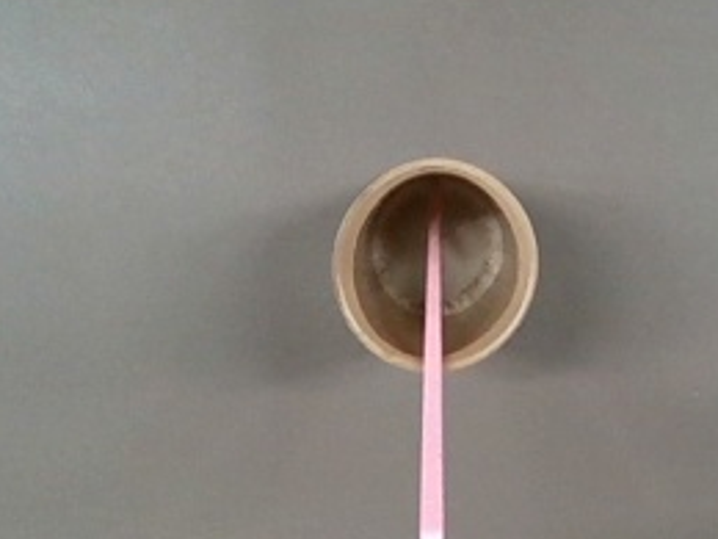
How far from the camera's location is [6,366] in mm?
559

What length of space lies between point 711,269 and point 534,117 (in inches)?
4.60

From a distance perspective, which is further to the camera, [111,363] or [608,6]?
[111,363]

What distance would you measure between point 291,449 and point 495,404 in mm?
107

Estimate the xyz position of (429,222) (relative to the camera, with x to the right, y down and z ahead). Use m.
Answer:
(0.034, -0.022, 0.507)

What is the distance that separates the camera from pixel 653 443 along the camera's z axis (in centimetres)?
53.4

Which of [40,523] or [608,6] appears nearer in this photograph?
[608,6]

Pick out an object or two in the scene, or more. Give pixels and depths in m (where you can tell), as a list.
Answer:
- chopstick (434,443): 0.382 m
- tan-orange cup (371,272)

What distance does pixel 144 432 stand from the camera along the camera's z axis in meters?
0.556

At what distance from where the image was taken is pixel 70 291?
1.816 feet

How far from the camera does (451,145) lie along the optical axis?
53.2 cm

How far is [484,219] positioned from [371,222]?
6.2cm

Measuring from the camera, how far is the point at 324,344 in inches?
21.44

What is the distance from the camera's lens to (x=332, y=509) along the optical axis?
1.807 ft

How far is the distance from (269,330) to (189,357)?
44 millimetres

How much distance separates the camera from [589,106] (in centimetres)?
52.5

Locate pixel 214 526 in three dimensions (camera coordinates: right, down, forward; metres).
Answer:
(-0.075, 0.134, 0.557)
